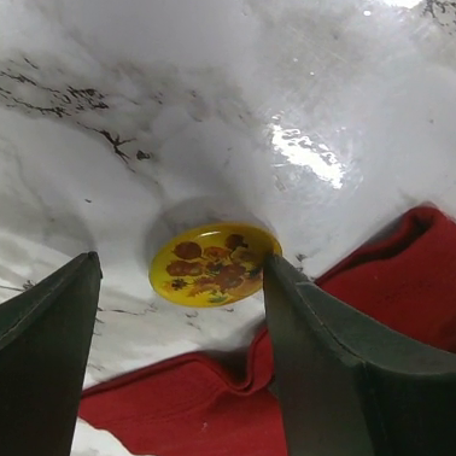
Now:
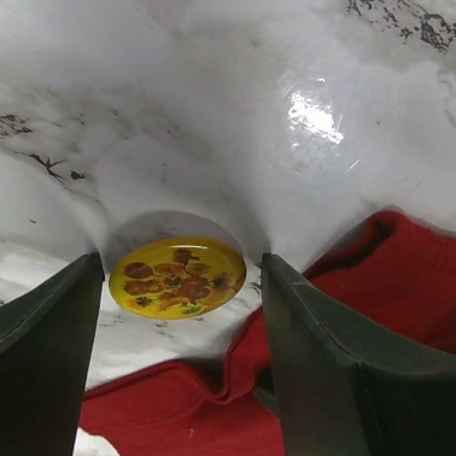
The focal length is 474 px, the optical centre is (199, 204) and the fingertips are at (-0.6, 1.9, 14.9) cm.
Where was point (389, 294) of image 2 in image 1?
[415, 289]
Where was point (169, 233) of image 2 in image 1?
[219, 219]
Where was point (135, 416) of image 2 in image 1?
[148, 410]
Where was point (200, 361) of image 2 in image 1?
[221, 354]
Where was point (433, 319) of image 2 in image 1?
[451, 315]
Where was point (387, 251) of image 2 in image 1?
[423, 245]
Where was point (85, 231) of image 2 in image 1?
[137, 213]
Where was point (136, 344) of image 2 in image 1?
[163, 335]
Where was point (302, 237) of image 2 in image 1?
[343, 228]
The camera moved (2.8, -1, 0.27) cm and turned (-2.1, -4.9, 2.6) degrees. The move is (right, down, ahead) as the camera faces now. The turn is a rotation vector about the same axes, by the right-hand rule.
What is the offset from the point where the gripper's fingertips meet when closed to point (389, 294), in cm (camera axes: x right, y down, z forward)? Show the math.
In image 1: (415, 289)
Lens distortion: small
With the camera's turn undone = (415, 289) rotated by (2.1, 4.9, -2.6) degrees = (468, 263)
Parallax in x = 468 − 389 = 79 px
Pixels from centre = 468 − 199 = 269 px
Depth = (focal length × move right − pixels from centre × move ahead) / parallax = (474 × 2.8 − 269 × 0.27) / 79 = (1327.2 − 72.63) / 79 = 1254.57 / 79 = 15.9 cm
Right of the camera = (x − centre x) × depth / focal length = (389 − 199) × 15.9 / 474 = 6.4 cm
Down from the camera = (y − centre y) × depth / focal length = (294 − 204) × 15.9 / 474 = 3.0 cm
From the fingertips = (right, down, depth) − fingertips = (6.4, 3.0, 15.9) − (-0.6, 1.9, 14.9) = (7.0, 1.1, 1.0) cm
Between the fingers? no
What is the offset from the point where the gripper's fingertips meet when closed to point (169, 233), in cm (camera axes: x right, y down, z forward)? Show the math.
In image 1: (219, 219)
Lens distortion: small
With the camera's turn undone = (219, 219) rotated by (2.1, 4.9, -2.6) degrees = (260, 200)
Parallax in x = 260 − 169 = 91 px
Pixels from centre = 260 − 199 = 61 px
Depth = (focal length × move right − pixels from centre × move ahead) / parallax = (474 × 2.8 − 61 × 0.27) / 91 = (1327.2 − 16.47) / 91 = 1310.73 / 91 = 14.4 cm
Right of the camera = (x − centre x) × depth / focal length = (169 − 199) × 14.4 / 474 = -0.9 cm
Down from the camera = (y − centre y) × depth / focal length = (233 − 204) × 14.4 / 474 = 0.9 cm
From the fingertips = (right, down, depth) − fingertips = (-0.9, 0.9, 14.4) − (-0.6, 1.9, 14.9) = (-0.3, -1.0, -0.5) cm
Between the fingers? maybe
